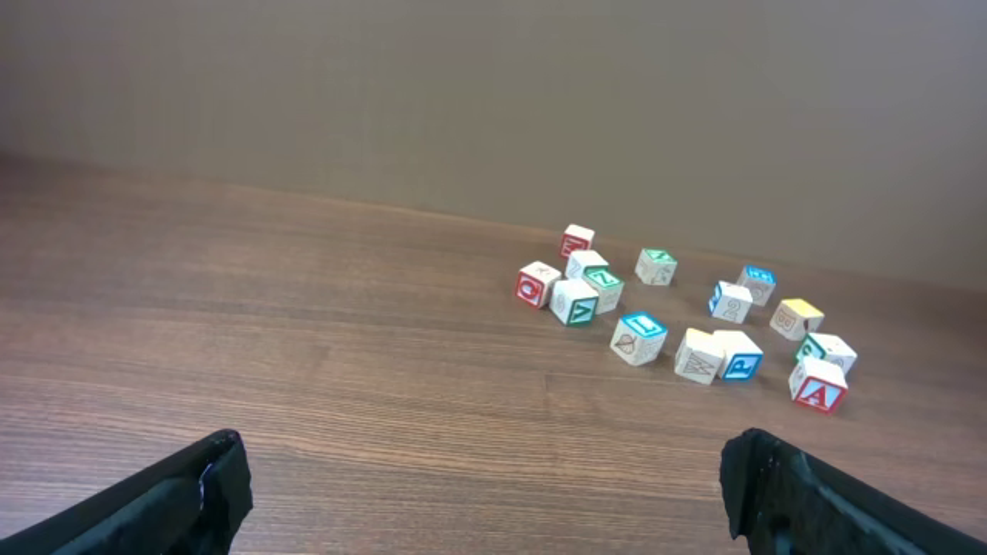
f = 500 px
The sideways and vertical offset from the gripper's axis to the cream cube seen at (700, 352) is 0.164 meters right and 0.155 meters down.
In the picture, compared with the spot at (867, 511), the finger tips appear higher.
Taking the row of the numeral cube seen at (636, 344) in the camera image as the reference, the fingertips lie below it.
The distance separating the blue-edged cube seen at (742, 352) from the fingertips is 0.371 meters.
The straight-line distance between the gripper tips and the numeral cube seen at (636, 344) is 0.331 meters.
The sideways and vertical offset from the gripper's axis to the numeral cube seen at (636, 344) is 0.114 meters right and 0.154 meters down.
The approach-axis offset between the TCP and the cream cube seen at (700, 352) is 0.261 meters.
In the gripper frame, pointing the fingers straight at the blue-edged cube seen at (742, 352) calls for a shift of 0.201 meters right and 0.160 meters down.
